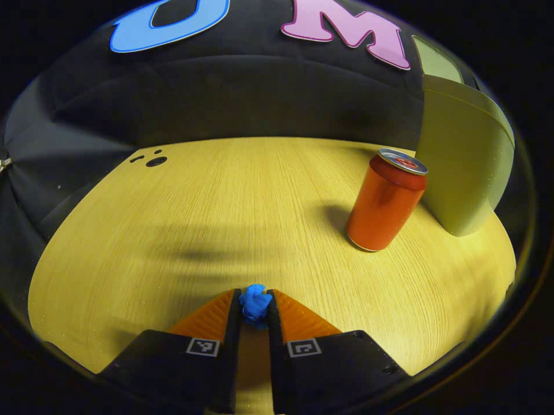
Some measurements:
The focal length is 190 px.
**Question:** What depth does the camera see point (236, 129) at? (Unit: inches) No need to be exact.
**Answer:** I'd estimate 17 in.

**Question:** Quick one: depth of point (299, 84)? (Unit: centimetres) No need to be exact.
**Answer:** The camera is 34 cm from point (299, 84).

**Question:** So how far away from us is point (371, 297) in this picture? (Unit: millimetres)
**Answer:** Approximately 143 mm.

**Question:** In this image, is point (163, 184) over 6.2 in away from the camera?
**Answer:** Yes

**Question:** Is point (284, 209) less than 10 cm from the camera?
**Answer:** No

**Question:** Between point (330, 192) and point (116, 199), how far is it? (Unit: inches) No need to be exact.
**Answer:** Close to 15 in.

